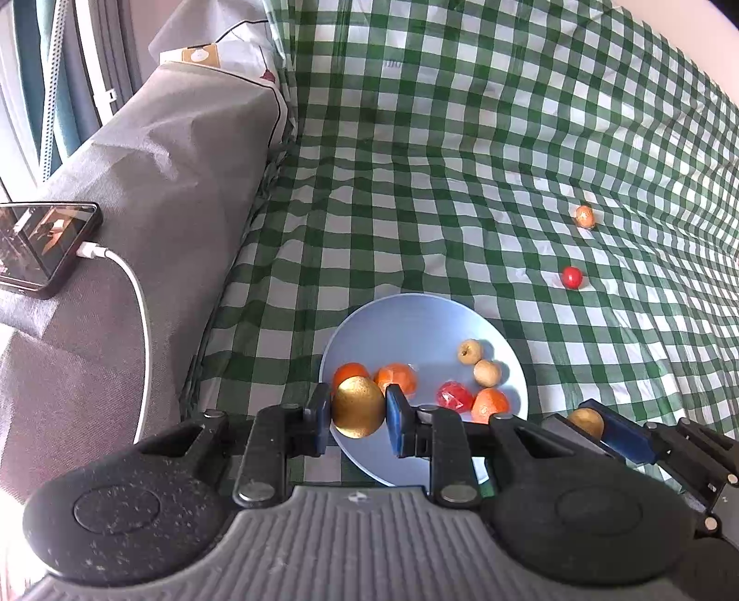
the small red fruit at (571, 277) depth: 409 mm
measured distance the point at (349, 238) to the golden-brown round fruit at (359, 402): 307 mm
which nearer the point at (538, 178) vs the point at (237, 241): the point at (237, 241)
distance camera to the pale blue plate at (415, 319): 346 mm
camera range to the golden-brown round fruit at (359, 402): 133 mm
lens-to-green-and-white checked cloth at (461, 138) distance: 537 mm
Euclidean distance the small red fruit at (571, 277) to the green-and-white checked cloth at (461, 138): 308 mm
